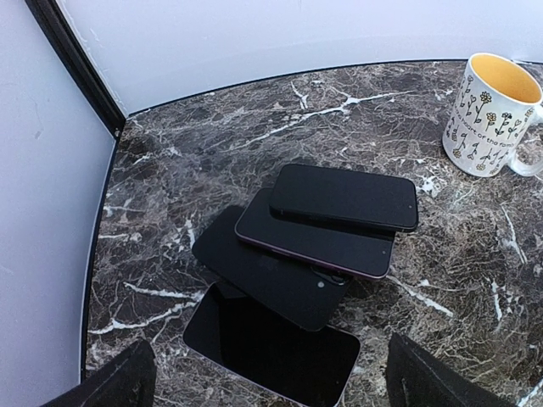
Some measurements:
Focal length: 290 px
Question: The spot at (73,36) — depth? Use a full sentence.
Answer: By my estimate, the spot at (73,36) is 33.1 cm from the camera.

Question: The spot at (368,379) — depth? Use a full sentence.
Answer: By my estimate, the spot at (368,379) is 20.0 cm from the camera.

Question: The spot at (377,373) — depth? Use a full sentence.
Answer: By my estimate, the spot at (377,373) is 20.1 cm from the camera.

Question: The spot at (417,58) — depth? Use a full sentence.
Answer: By my estimate, the spot at (417,58) is 43.3 cm from the camera.

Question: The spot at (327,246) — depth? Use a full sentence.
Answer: By my estimate, the spot at (327,246) is 25.2 cm from the camera.

